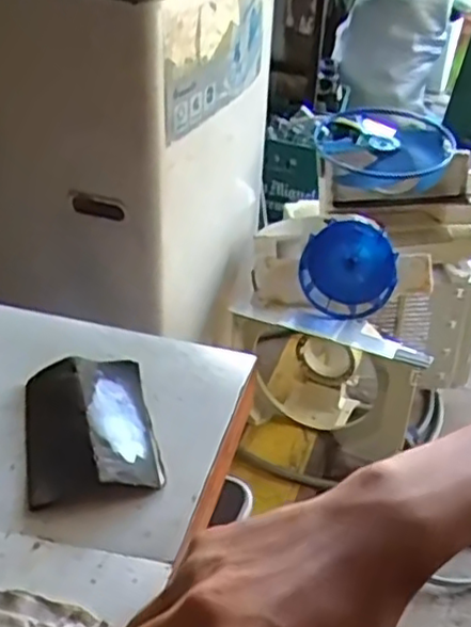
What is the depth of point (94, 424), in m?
0.433
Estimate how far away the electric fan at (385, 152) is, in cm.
149.2
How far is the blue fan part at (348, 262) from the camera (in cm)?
133.7
